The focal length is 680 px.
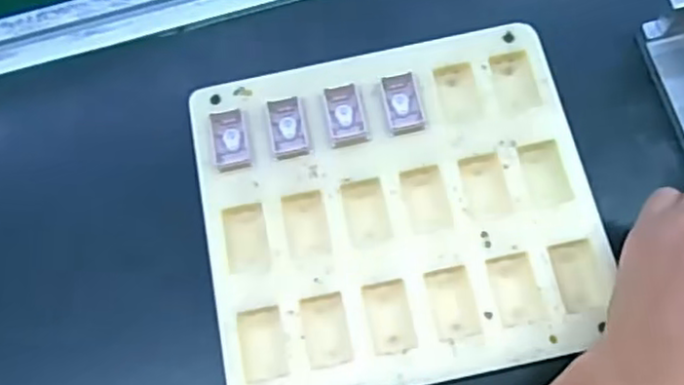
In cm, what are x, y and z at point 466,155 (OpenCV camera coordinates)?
(6.6, -2.0, 36.3)

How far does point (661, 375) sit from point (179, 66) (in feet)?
0.996

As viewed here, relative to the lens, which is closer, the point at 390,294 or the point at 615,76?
the point at 390,294

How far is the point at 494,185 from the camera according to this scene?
35.7cm

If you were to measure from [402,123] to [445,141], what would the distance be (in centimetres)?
2.5

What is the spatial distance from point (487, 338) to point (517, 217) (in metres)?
0.063

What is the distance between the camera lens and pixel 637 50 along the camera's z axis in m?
0.393

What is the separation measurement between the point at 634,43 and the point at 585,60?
3.1 centimetres

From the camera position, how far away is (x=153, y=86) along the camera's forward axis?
1.336ft

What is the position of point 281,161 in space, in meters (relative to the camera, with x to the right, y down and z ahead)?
(-0.033, -0.017, 0.368)

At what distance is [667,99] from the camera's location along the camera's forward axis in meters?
0.381

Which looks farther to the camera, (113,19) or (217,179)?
(113,19)

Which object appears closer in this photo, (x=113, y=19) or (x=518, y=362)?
(x=518, y=362)

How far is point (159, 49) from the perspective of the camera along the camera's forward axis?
41.5 centimetres

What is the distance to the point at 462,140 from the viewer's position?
0.366 meters

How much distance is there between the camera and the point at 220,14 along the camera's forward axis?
42.8 cm

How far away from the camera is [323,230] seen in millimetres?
357

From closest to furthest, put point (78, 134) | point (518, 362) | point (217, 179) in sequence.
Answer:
point (518, 362)
point (217, 179)
point (78, 134)

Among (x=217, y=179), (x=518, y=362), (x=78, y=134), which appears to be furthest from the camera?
(x=78, y=134)

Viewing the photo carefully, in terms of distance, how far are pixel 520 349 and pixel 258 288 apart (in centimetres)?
13.1

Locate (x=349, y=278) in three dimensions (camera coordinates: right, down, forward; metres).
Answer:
(0.004, 0.043, 0.349)

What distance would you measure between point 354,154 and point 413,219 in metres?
0.047

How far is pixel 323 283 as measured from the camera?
0.349 meters
